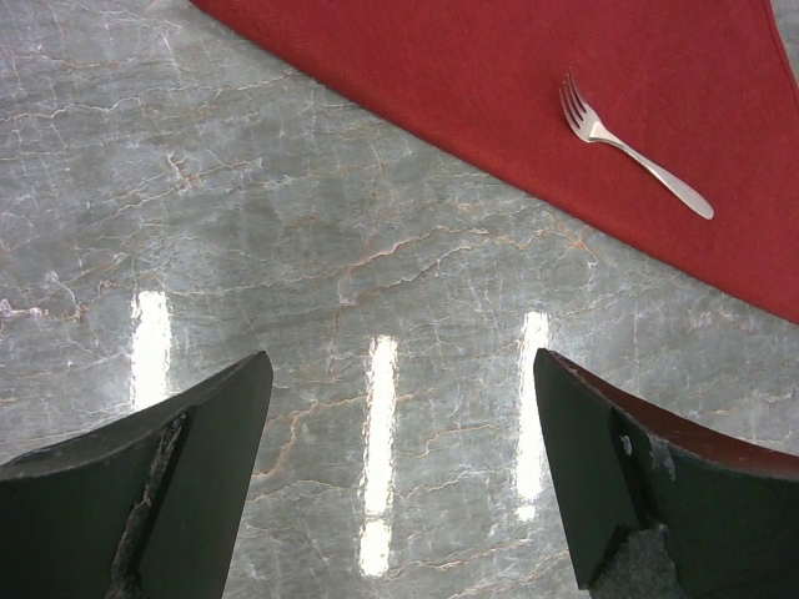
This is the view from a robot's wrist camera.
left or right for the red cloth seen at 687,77 right
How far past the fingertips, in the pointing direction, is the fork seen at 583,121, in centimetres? roughly 25.1 cm
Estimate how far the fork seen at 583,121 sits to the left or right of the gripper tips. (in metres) right by 0.133 m
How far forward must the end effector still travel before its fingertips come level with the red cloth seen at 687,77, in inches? roughly 12.5 in
